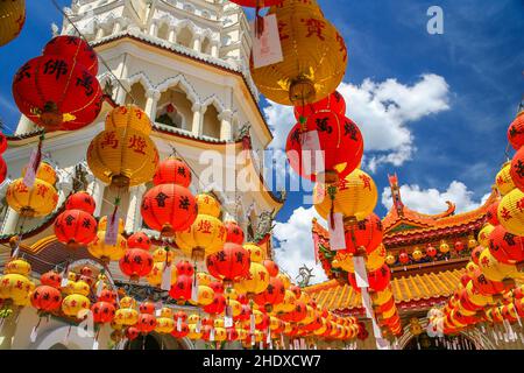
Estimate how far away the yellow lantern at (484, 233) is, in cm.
593.0
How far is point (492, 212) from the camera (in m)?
5.125
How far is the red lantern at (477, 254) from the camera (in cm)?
645.7
